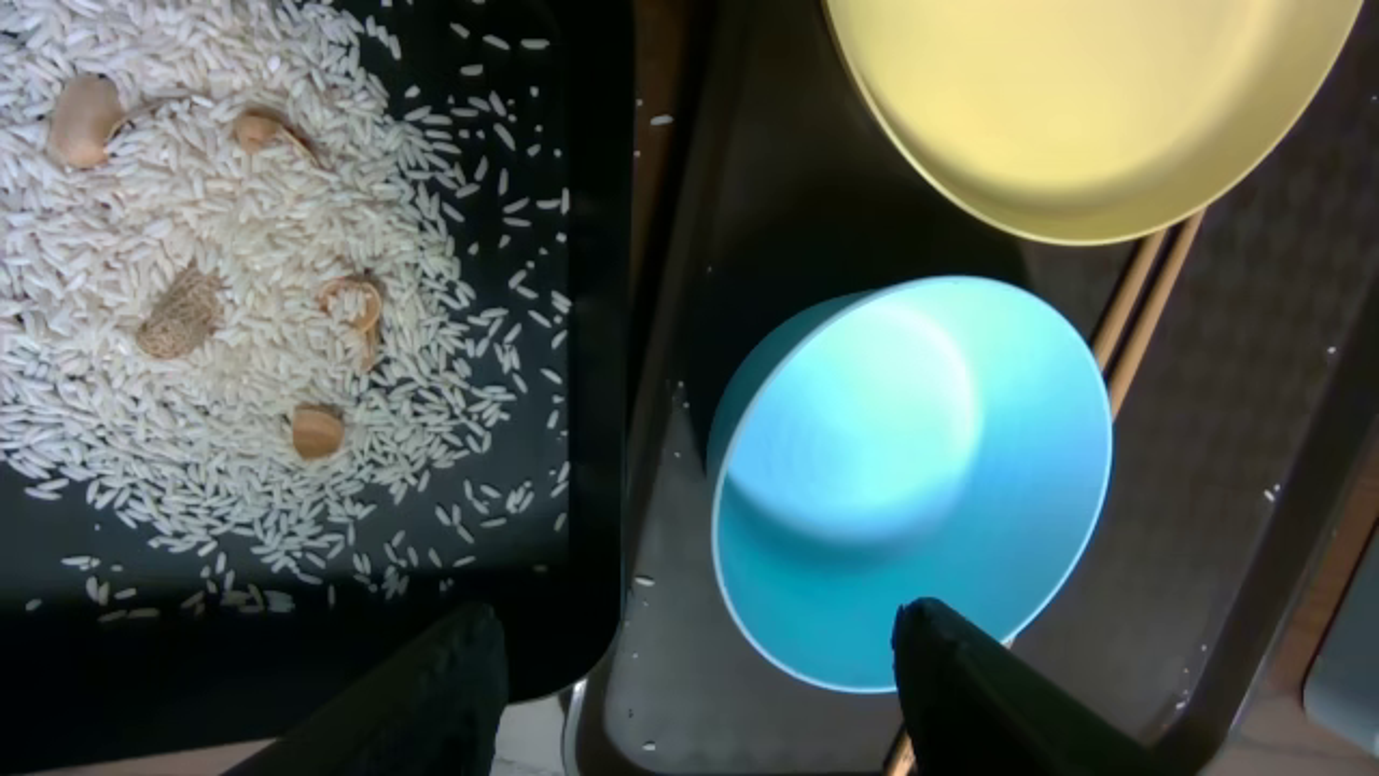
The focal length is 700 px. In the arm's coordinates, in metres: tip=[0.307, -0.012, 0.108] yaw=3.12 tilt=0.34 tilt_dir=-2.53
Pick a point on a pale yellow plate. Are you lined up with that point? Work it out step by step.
Pale yellow plate: pixel (1084, 115)
Where the gripper would land: (590, 427)
Error right in the image ~ 0.159 m
Error up in the image ~ 0.086 m
Image right, in the arm's axes = (cos(yaw), sin(yaw)) = (cos(3.12), sin(3.12)) = (-1.000, 0.022)
Image up, in the arm's axes = (-sin(yaw), cos(yaw)) = (-0.022, -1.000)
Move = error right * image right + error up * image up = 0.159 * (-1.000, 0.022) + 0.086 * (-0.022, -1.000) = (-0.161, -0.083) m
New position = tip + move = (0.307, -0.012) + (-0.161, -0.083) = (0.146, -0.095) m
Length of the move = sqrt((-0.161)**2 + (-0.083)**2) = 0.181 m
Lined up (within 0.02 m)? 0.181 >= 0.02, so no
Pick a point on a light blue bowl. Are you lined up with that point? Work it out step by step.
Light blue bowl: pixel (912, 432)
Where the gripper would land: (590, 427)
Error right in the image ~ 0.109 m
Error up in the image ~ -0.016 m
Image right, in the arm's axes = (cos(yaw), sin(yaw)) = (cos(3.12), sin(3.12)) = (-1.000, 0.022)
Image up, in the arm's axes = (-sin(yaw), cos(yaw)) = (-0.022, -1.000)
Move = error right * image right + error up * image up = 0.109 * (-1.000, 0.022) + (-0.016) * (-0.022, -1.000) = (-0.109, 0.018) m
New position = tip + move = (0.307, -0.012) + (-0.109, 0.018) = (0.198, 0.006) m
Length of the move = sqrt((-0.109)**2 + 0.018**2) = 0.110 m
Lined up (within 0.02 m)? 0.110 >= 0.02, so no
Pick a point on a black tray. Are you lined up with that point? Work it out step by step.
Black tray: pixel (175, 682)
Where the gripper would land: (590, 427)
Error right in the image ~ -0.106 m
Error up in the image ~ -0.060 m
Image right, in the arm's axes = (cos(yaw), sin(yaw)) = (cos(3.12), sin(3.12)) = (-1.000, 0.022)
Image up, in the arm's axes = (-sin(yaw), cos(yaw)) = (-0.022, -1.000)
Move = error right * image right + error up * image up = -0.106 * (-1.000, 0.022) + (-0.060) * (-0.022, -1.000) = (0.107, 0.058) m
New position = tip + move = (0.307, -0.012) + (0.107, 0.058) = (0.414, 0.046) m
Length of the move = sqrt(0.107**2 + 0.058**2) = 0.122 m
Lined up (within 0.02 m)? 0.122 >= 0.02, so no
